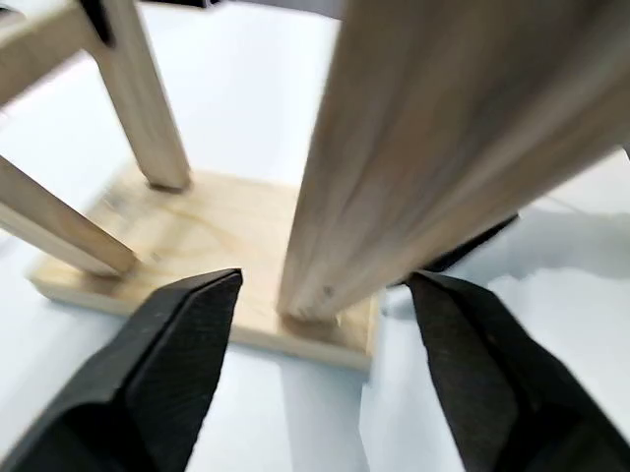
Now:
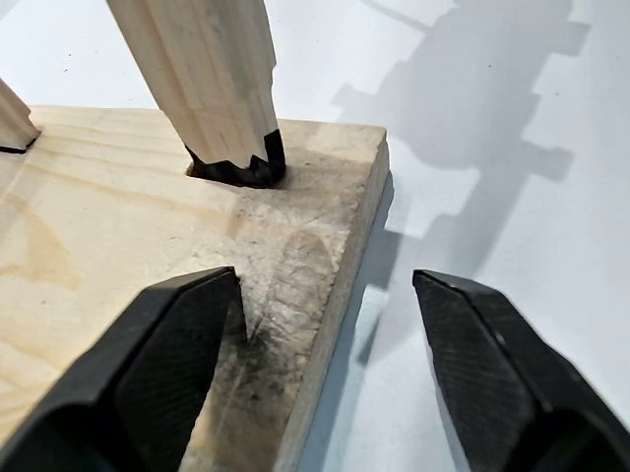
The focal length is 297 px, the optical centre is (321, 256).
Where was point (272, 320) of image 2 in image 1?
[348, 339]
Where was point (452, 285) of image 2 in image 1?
on the gripper
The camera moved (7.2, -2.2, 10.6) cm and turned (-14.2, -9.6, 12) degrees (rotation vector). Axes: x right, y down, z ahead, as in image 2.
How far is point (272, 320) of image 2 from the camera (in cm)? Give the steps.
In image 1: (348, 339)
Lens distortion: small
With the camera's turn undone = (348, 339) rotated by (14.2, 9.6, -12) degrees = (407, 253)
Parallax in x = 407 - 272 = 135 px
Pixels from centre = 407 - 321 = 86 px
Depth = (focal length * move right - pixels from centre * move ahead) / parallax = (297 * 7.2 - 86 * 10.6) / 135 = (2138.4 - 911.6) / 135 = 1226.8 / 135 = 9.1 cm
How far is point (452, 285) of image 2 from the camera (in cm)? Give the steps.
In image 1: it moves with the camera, so can't triangulate
Depth by eye: about 7.6 cm
